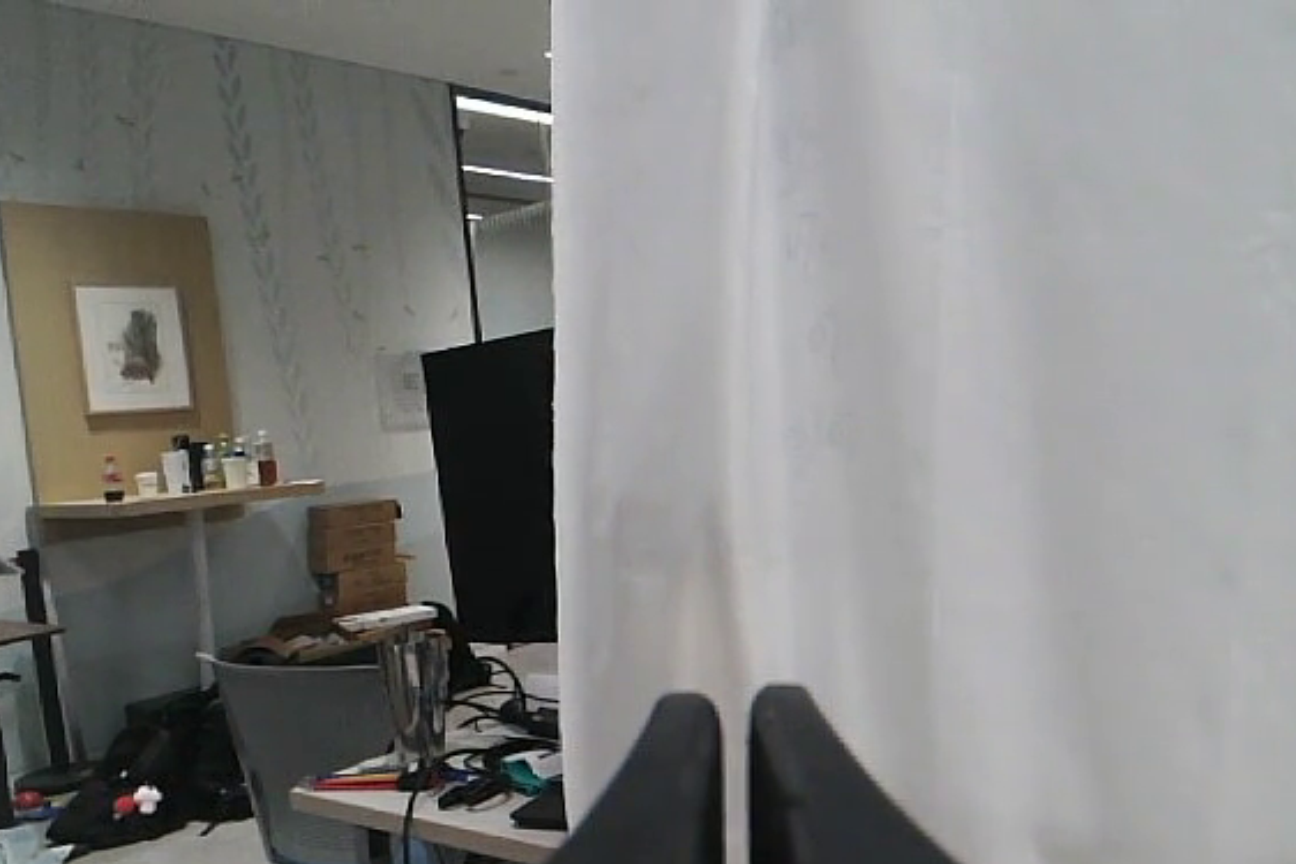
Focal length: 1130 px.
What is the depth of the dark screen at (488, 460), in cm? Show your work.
Physical span ~ 40.1 cm
Opposite edges: (487, 342), (492, 642)
Apparent span = sqrt((492 - 487)**2 + (642 - 342)**2) = 300 px
Depth = focal length * physical span / apparent span = 1130 * 40.1 / 300 = 151.0 cm
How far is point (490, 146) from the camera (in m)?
6.702
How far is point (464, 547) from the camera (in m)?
1.541
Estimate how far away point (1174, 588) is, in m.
0.758
